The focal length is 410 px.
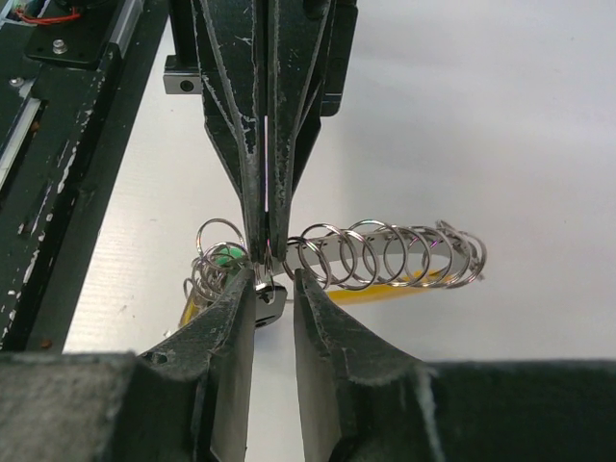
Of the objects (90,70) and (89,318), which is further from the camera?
(90,70)

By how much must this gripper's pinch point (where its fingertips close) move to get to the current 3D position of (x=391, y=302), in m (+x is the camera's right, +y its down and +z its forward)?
(0.078, 0.040, 0.187)

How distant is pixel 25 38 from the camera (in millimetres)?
395

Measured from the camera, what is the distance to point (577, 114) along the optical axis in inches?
18.44

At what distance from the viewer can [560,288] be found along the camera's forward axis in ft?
1.203

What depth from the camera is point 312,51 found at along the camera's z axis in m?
0.132

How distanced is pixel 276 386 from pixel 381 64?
0.350 m

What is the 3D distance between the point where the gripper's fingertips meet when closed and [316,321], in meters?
0.055

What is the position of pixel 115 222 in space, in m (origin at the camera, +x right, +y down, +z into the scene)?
(-0.158, -0.007, 0.328)

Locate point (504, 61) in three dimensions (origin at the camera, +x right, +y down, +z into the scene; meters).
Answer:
(0.225, -0.195, 0.490)

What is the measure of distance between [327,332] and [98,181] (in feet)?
1.083

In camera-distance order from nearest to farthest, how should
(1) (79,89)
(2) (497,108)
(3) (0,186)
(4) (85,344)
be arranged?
1. (4) (85,344)
2. (3) (0,186)
3. (1) (79,89)
4. (2) (497,108)

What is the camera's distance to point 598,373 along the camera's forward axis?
35mm

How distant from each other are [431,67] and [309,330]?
445 millimetres

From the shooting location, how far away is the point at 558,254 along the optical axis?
1.253 ft

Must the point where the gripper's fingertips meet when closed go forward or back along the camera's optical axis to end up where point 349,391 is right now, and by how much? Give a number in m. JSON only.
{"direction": "back", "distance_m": 0.104}

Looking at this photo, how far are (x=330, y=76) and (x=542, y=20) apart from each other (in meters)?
0.500

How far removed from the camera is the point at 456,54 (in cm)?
48.3

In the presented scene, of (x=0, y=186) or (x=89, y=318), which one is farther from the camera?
(x=0, y=186)

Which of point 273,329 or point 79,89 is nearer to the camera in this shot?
point 273,329

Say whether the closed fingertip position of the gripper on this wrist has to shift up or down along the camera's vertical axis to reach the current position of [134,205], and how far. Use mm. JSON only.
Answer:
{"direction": "up", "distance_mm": 39}

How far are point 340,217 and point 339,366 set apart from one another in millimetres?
296

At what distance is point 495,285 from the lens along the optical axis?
1.174 feet

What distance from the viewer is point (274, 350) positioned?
304 millimetres

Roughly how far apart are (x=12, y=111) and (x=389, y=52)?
1.271 feet

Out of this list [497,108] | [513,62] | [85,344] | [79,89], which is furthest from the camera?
[513,62]

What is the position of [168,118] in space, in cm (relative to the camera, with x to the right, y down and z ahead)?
(-13.2, -10.6, 38.3)
